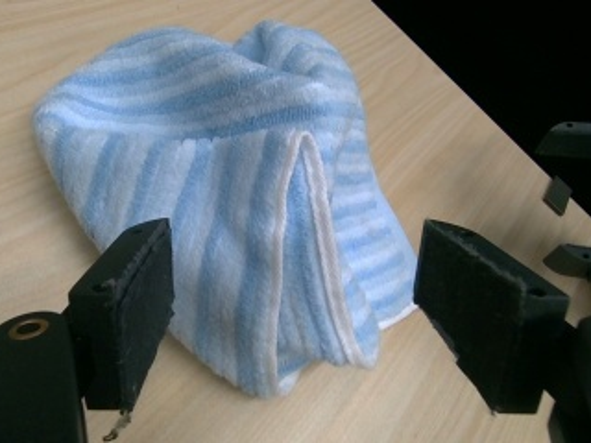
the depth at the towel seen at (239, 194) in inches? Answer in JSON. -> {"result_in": 6.3}
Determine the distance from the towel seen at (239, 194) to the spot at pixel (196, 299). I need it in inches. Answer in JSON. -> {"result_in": 1.8}
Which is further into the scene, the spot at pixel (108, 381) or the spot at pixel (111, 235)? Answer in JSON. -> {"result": "spot at pixel (111, 235)"}
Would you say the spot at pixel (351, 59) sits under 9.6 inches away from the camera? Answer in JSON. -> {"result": false}
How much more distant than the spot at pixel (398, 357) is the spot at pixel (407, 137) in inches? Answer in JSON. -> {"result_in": 4.0}
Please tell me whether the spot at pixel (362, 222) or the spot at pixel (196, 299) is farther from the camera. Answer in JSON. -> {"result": "spot at pixel (362, 222)"}
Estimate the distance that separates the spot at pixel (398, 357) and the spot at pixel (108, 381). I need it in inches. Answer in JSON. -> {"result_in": 7.3}
